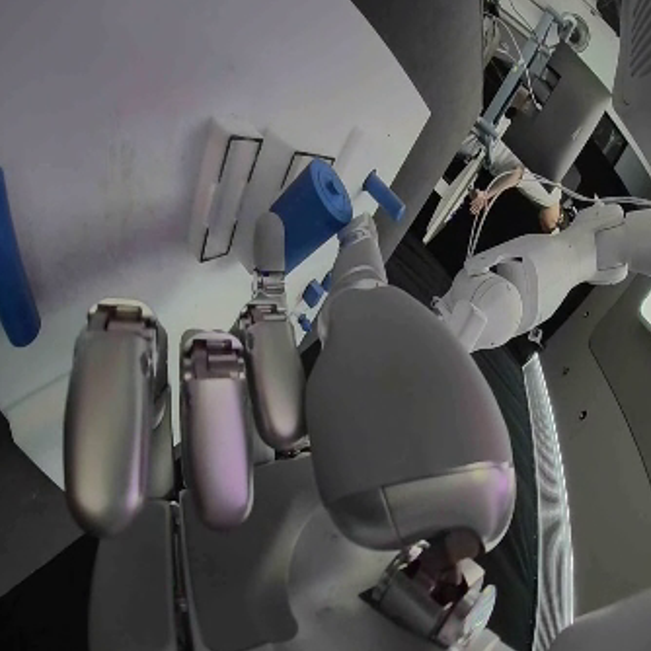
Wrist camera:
[request] Is point (182,123) located more distant from the camera compared to point (178,328)?
[reply] nope
[request] I wonder if point (234,281) is further away from the camera than point (451,80).
[reply] nope
[request] How far into the scene is point (305,271), counting from the camera in cm? Use a full sentence.
[reply] The camera is separated from point (305,271) by 26.7 cm.
[request] In three-dimensional space, how far apart are point (305,271) and point (227,215) in cm? Use a full sentence.
[reply] From point (305,271) to point (227,215) it is 15.5 cm.
